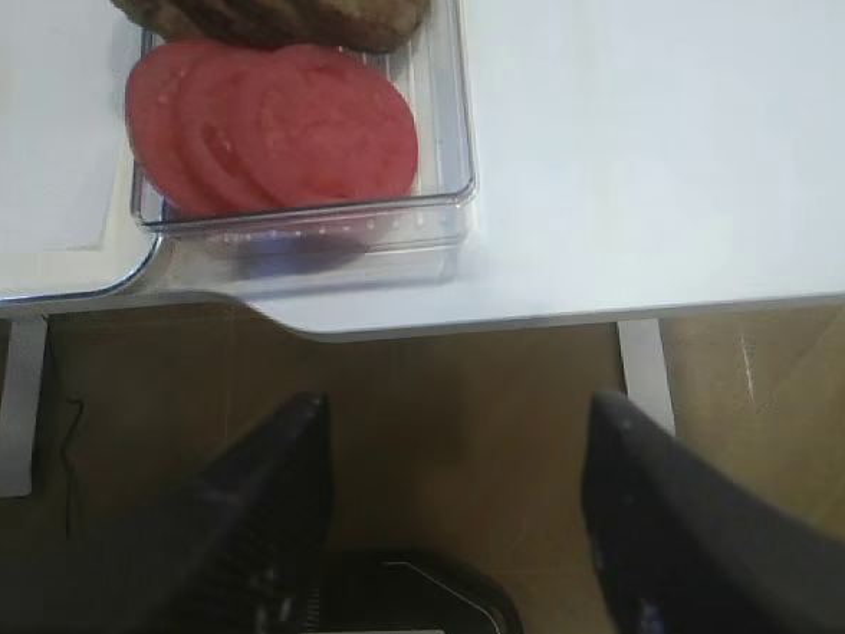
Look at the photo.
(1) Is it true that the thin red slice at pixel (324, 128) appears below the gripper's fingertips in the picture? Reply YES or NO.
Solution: NO.
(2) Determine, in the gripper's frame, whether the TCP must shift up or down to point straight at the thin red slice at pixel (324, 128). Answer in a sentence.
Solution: To aim directly at the thin red slice at pixel (324, 128), the end effector must shift, in its own frame, up.
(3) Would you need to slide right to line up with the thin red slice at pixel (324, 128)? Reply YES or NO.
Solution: NO
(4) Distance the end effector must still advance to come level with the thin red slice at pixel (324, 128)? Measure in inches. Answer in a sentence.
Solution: The along-axis distance from the fingertips to the thin red slice at pixel (324, 128) works out to 7.6 inches.
